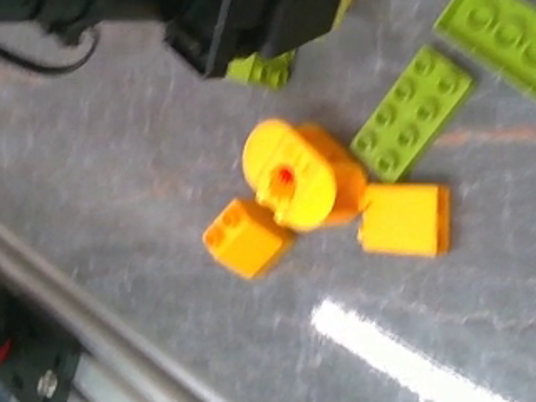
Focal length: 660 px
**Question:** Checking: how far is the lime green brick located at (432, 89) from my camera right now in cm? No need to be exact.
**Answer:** About 32 cm from the camera.

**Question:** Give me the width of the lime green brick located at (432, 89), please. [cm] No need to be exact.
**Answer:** roughly 3 cm

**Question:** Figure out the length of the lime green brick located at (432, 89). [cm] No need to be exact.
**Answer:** About 7 cm.

